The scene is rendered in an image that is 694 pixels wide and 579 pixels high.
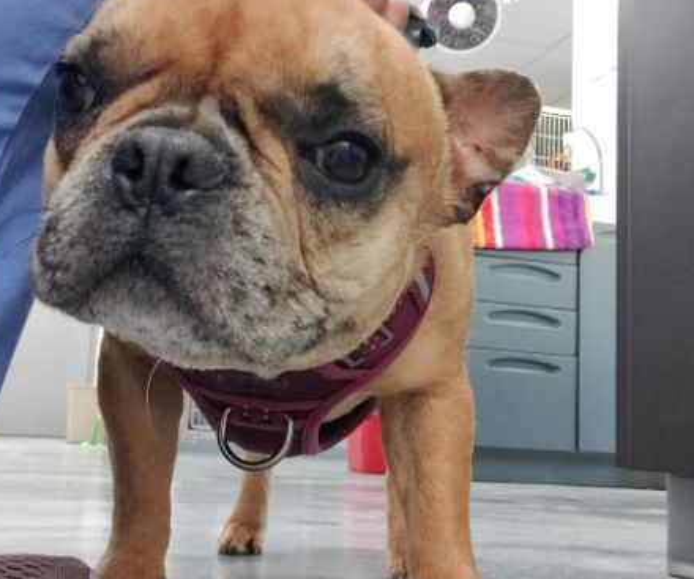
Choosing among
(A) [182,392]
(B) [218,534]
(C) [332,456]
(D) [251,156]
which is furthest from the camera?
(C) [332,456]

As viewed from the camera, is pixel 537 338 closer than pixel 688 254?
No

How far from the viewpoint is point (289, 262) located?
2.23 ft

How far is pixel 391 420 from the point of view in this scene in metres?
0.92

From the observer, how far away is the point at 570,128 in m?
4.38

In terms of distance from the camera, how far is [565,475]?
340 cm

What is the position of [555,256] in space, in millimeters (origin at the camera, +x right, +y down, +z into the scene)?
(706, -112, 3305)

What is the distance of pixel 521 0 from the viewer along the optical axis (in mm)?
5404

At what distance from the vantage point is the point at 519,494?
279 cm

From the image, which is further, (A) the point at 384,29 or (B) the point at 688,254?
(B) the point at 688,254

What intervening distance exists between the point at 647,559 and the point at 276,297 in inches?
40.7

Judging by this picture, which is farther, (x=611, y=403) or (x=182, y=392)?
(x=611, y=403)

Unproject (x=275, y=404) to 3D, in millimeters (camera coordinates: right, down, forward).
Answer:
(-67, 107, 892)

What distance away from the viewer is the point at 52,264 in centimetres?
64

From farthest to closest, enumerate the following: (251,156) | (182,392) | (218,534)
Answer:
(218,534) → (182,392) → (251,156)

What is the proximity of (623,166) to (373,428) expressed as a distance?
6.70 ft

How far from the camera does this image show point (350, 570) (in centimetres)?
119

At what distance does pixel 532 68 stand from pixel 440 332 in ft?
19.5

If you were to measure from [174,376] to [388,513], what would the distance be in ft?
1.68

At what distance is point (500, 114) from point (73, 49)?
1.40 ft

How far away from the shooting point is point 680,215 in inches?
48.2

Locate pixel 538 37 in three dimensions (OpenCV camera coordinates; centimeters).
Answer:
(116, -153, 595)

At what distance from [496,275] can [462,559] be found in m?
2.49
